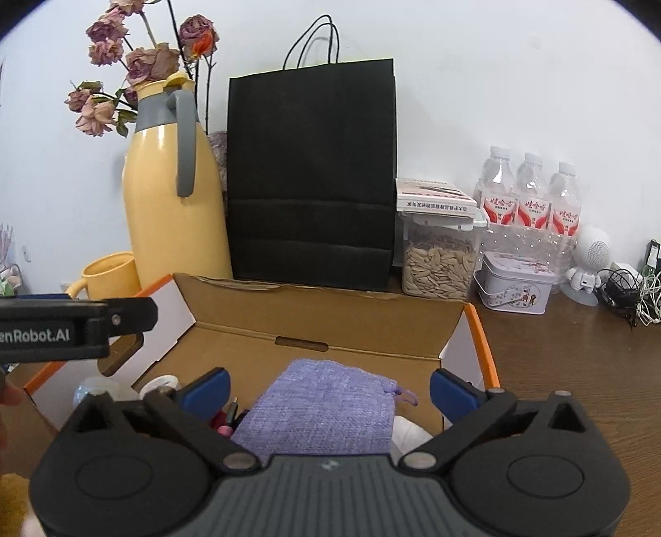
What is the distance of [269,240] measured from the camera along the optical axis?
17.97 inches

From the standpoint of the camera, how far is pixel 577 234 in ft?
1.288

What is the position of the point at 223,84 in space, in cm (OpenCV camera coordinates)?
(-20.5, -40.5, 45.2)

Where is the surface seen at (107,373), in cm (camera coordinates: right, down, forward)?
(-21.0, 7.1, 22.5)

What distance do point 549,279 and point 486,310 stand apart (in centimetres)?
10.8

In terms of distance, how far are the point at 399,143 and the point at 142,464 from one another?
51.5 cm

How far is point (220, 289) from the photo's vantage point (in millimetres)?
320

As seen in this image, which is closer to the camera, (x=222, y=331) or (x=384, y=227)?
(x=222, y=331)

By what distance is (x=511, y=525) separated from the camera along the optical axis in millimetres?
33

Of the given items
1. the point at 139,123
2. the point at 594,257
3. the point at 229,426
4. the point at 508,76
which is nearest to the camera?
the point at 229,426

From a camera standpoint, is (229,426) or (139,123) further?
(139,123)

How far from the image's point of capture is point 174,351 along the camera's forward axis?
12.17 inches

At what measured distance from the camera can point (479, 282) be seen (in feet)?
1.369

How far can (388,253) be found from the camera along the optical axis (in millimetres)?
415

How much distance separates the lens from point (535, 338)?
0.326 m

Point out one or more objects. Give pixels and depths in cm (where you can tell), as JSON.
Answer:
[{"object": "lilac pouch", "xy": [326, 405]}, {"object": "open cardboard box", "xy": [314, 318], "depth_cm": 30.9}]

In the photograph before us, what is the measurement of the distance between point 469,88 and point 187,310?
1.740 feet

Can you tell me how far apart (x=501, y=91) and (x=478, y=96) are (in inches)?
1.70
